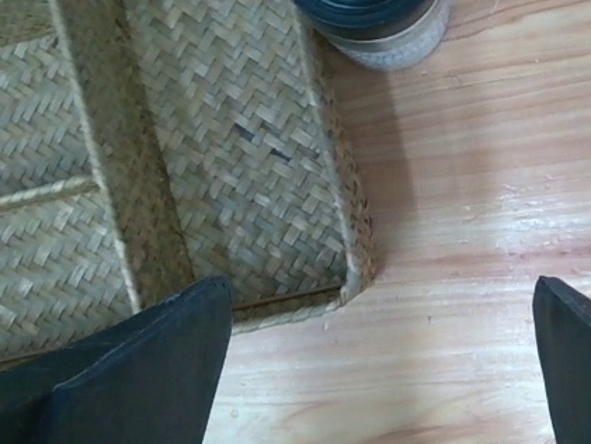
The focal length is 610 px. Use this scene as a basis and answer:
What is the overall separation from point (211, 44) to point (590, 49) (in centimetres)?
19.5

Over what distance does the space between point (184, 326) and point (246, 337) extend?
220mm

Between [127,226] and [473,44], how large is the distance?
188mm

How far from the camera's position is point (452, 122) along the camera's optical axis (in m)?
0.30

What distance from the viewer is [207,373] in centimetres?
13.8

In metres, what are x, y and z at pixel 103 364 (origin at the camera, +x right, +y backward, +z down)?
(-0.028, -0.097, 0.021)

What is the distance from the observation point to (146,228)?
0.999ft

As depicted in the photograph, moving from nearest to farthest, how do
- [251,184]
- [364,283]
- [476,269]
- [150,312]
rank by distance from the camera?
[150,312]
[364,283]
[476,269]
[251,184]

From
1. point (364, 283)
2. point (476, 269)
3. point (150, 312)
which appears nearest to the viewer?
point (150, 312)

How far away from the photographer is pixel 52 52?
0.35 metres

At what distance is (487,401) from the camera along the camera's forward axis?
0.31m

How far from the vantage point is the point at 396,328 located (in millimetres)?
321

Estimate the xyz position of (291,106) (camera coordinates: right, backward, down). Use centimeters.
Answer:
(-0.1, -31.8, -6.0)

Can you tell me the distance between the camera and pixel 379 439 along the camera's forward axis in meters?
0.33

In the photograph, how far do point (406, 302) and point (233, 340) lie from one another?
98mm

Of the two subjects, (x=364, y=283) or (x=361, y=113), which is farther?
(x=361, y=113)

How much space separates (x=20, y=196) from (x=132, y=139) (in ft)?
0.21

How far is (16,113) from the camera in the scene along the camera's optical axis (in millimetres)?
356

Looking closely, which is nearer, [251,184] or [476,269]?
[476,269]

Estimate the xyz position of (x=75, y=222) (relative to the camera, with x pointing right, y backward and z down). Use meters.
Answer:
(-0.117, -0.355, 0.000)

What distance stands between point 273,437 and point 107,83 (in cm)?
20.4

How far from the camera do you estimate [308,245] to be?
32.5 centimetres

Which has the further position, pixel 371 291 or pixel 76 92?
pixel 371 291
